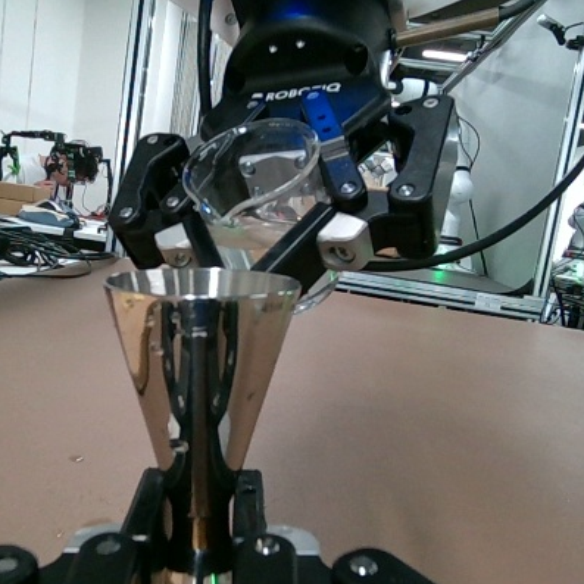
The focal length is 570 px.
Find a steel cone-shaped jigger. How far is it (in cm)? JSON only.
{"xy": [200, 331], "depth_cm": 11.3}
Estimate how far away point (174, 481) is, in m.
0.129
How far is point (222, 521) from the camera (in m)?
0.132
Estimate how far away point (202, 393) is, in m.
0.117
